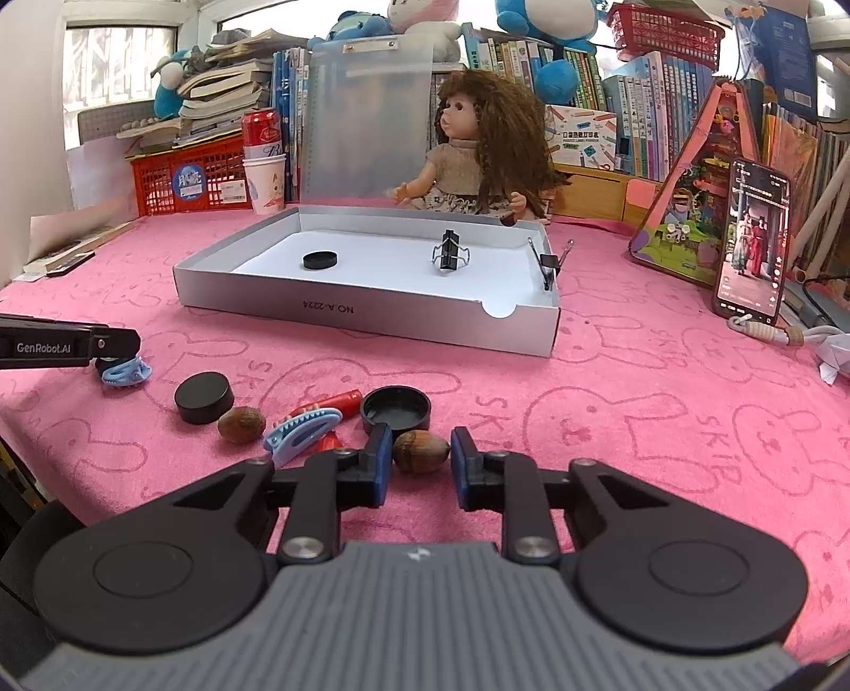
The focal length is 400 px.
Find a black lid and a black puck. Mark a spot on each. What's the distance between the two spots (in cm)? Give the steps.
Black lid: pixel (396, 408), depth ≈ 17.8 cm
Black puck: pixel (205, 397), depth ≈ 18.7 cm
Offset across the image ≈ 10.4 cm
Depth offset = 18.7 − 17.8 = 0.9 cm
Distance = √(offset across the image² + depth offset²) = √(10.4² + 0.9²) = 10.4 cm
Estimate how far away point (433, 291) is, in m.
0.325
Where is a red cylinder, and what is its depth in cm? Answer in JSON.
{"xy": [340, 404], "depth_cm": 18.4}
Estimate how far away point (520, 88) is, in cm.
44.7
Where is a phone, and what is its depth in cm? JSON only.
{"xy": [752, 239], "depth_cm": 28.1}
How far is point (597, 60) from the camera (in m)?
0.538
